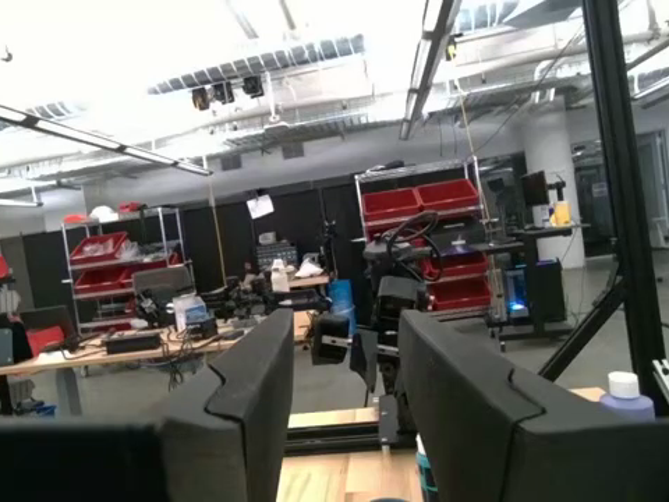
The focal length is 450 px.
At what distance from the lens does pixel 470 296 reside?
4239 millimetres

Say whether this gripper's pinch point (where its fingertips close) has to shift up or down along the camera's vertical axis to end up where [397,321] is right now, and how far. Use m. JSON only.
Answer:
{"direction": "down", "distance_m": 0.066}

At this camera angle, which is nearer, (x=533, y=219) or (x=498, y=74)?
(x=533, y=219)

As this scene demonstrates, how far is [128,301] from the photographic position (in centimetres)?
459.0

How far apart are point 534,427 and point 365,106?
494.2 centimetres

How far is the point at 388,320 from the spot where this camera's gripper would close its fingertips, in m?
0.461

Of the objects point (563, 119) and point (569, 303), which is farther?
point (563, 119)

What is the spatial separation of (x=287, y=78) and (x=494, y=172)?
232.9 centimetres

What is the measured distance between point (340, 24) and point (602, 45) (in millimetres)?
3344

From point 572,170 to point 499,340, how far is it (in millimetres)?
1991

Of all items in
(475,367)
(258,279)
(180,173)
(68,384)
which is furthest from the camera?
(180,173)

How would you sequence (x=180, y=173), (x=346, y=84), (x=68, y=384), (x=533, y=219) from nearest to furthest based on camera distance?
(x=68, y=384) < (x=533, y=219) < (x=346, y=84) < (x=180, y=173)

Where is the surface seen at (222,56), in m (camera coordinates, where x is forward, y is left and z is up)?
(3.720, 0.941, 1.623)

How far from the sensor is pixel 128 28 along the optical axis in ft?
10.884

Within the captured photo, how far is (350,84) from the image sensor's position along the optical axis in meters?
4.431

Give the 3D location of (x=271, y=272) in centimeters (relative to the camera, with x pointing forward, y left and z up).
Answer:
(239.0, 34.1, -11.5)

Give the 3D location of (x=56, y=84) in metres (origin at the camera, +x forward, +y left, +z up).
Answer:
(3.663, 2.352, 1.409)

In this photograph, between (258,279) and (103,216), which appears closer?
(258,279)

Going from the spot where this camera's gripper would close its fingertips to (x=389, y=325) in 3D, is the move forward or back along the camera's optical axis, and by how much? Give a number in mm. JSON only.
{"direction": "forward", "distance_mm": 452}

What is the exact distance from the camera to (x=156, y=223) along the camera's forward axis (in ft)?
15.617

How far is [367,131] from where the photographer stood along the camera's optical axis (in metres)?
4.987

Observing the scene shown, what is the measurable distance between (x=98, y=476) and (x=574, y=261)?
4804 millimetres

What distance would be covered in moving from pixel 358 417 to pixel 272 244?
12.343 feet

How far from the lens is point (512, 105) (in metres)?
4.872

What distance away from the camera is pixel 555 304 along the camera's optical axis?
3871mm

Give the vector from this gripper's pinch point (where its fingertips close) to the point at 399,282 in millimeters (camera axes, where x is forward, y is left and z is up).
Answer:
(464, -77, -20)

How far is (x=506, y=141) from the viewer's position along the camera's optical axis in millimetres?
4843
